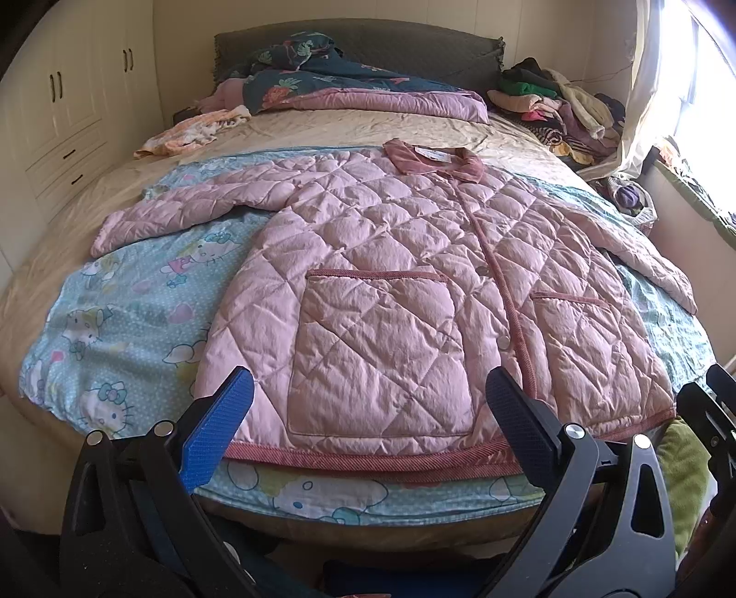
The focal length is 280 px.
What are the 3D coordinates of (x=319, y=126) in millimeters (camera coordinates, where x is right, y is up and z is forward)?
(-166, 575, 850)

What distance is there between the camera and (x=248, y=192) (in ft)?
1.31

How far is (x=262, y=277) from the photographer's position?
27.9 cm

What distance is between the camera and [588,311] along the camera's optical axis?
0.27 meters

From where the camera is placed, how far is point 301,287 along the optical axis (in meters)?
0.27

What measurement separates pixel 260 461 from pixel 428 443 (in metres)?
0.13

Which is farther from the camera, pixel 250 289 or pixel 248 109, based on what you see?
pixel 248 109

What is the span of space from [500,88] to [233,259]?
212.9 cm

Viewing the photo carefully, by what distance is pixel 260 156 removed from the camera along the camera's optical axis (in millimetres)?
623

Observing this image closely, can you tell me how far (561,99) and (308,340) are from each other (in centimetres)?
206.2

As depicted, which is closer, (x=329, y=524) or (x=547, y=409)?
(x=547, y=409)

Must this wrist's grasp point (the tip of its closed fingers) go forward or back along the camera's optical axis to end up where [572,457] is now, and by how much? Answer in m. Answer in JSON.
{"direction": "back", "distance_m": 0.080}

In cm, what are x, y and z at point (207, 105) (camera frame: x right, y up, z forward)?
(-95.4, 111.5, 120.9)

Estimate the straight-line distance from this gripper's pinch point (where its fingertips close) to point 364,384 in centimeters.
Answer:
8.4

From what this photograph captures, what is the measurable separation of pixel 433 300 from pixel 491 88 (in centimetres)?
213.9

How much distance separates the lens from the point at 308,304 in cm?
25.7

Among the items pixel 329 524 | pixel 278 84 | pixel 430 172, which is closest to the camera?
pixel 329 524

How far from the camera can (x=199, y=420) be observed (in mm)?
68

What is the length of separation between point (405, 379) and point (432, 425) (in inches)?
1.69

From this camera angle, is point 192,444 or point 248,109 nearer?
point 192,444

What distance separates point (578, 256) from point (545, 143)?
1.49m

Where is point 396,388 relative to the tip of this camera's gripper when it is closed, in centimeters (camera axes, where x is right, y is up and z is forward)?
(2.2, -3.8, 7.7)

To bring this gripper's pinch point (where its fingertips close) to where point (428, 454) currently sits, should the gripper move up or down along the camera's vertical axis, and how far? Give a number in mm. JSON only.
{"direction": "down", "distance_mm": 88}

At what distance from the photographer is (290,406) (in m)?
0.20

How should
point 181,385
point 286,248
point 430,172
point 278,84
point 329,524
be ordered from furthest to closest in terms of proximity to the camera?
point 278,84
point 430,172
point 286,248
point 181,385
point 329,524

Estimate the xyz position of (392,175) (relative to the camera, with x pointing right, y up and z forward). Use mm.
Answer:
(47, 222, 502)

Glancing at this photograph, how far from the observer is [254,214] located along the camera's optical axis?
0.41 m
